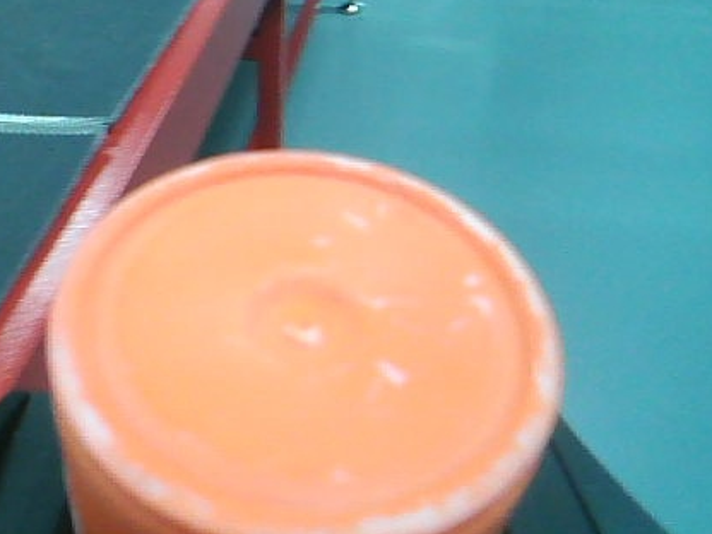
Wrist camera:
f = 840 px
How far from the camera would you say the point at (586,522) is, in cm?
The point at (586,522) sits 9 cm from the camera.
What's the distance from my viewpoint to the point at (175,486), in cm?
From the lens, the point at (175,486) is about 7 cm away.
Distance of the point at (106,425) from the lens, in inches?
In camera coordinates, the point at (106,425) has a depth of 3 in.
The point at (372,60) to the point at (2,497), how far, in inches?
The direct distance between the point at (372,60) and the point at (2,497) works out to 127 in.
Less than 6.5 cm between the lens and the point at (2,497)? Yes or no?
No.
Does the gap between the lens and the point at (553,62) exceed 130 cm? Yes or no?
Yes.
